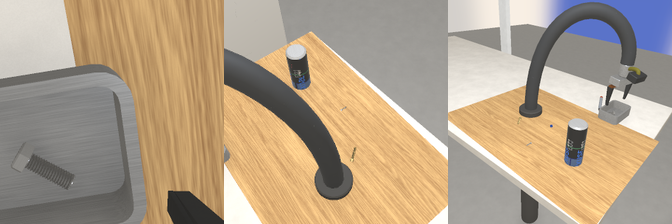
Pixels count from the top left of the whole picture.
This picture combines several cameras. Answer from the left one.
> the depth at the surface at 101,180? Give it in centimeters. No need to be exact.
Approx. 20 cm
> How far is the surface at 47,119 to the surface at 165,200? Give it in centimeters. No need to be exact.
Approx. 9 cm
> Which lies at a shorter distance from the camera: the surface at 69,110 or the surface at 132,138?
The surface at 132,138
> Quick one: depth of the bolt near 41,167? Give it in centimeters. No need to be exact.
Approx. 18 cm
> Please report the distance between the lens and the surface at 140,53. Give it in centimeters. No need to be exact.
Approx. 18 cm
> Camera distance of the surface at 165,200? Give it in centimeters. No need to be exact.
Approx. 21 cm
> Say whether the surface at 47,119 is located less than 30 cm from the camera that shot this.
Yep
